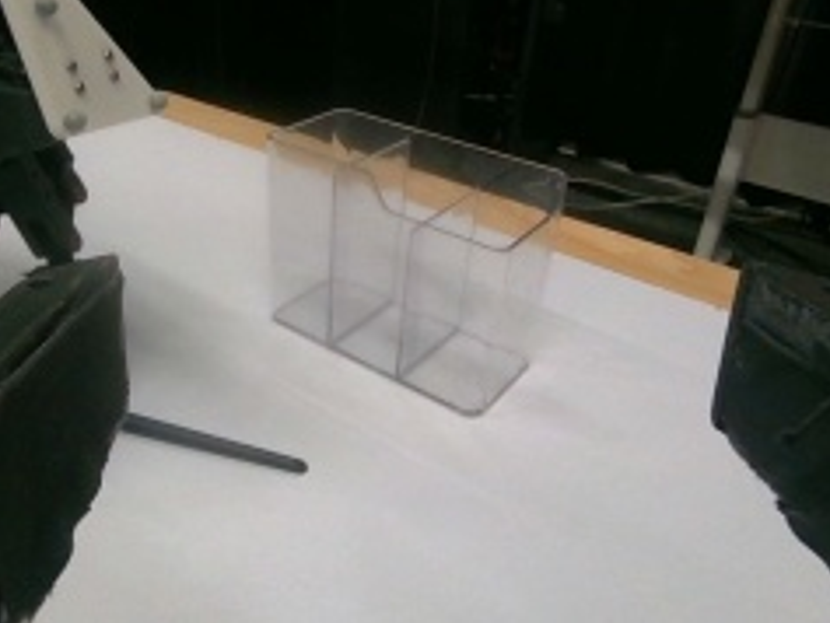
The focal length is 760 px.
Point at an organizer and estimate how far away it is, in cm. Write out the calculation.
Location: (379, 285)
Edge pixels: (271, 221), (540, 300)
Size in the image = √((540 − 271)² + (300 − 221)²) = 280 px
Physical size ≈ 13.2 cm
Depth = focal length × physical size ÷ size in the image = 760 × 13.2 ÷ 280 = 35.8 cm
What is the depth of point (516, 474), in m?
0.313
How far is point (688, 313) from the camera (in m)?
0.425
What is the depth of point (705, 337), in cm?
40.5
